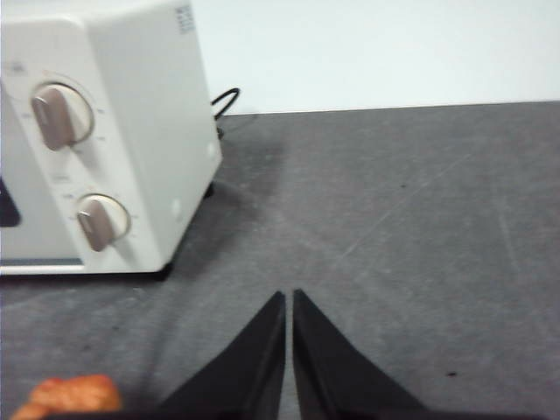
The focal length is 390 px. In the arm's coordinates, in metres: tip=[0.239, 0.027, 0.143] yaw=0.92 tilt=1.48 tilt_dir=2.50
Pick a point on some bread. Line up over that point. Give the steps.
Bread: pixel (69, 399)
Where the gripper would land: below the picture
Gap right in the picture ≈ -0.127 m
Gap up in the picture ≈ 0.044 m
Picture right, in the arm's axes = (cos(yaw), sin(yaw)) = (cos(0.92), sin(0.92)) = (0.606, 0.796)
Picture up, in the arm's axes = (-sin(yaw), cos(yaw)) = (-0.796, 0.606)
Move = gap right × picture right + gap up × picture up = -0.127 × (0.606, 0.796) + 0.044 × (-0.796, 0.606) = (-0.112, -0.074) m
Goal = tip + move = (0.239, 0.027) + (-0.112, -0.074) = (0.127, -0.047) m
Distance to move = √((-0.112)² + (-0.074)²) = 0.134 m
Lined up before moving (within 0.02 m)? 0.134 ≥ 0.02, so no
